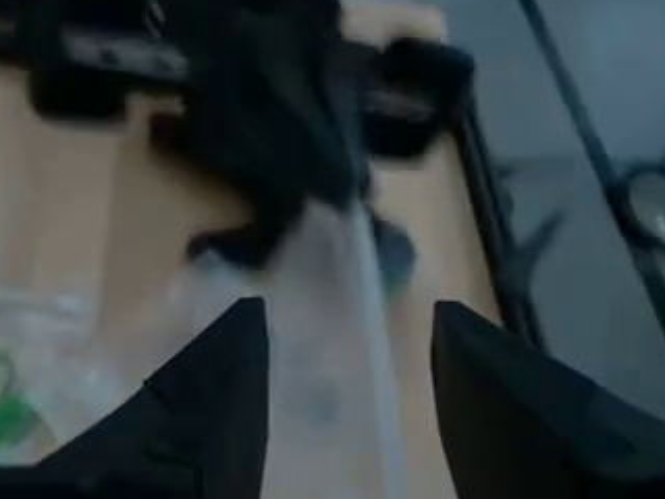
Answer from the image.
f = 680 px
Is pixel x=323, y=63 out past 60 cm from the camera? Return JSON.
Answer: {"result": false}
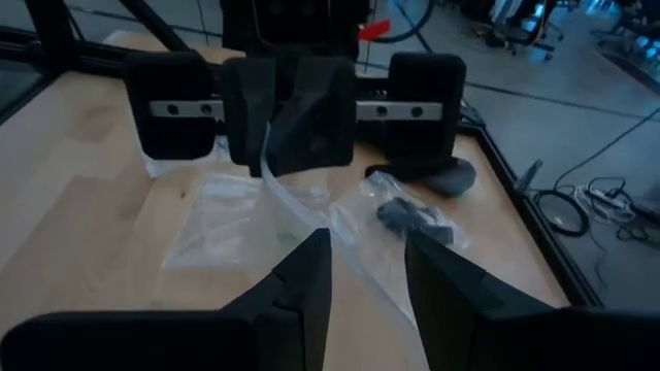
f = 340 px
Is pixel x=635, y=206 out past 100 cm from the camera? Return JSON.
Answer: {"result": true}
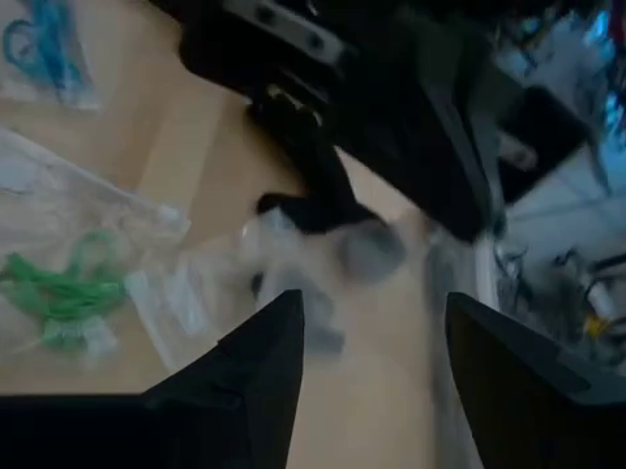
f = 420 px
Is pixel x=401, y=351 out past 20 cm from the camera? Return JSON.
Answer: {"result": true}
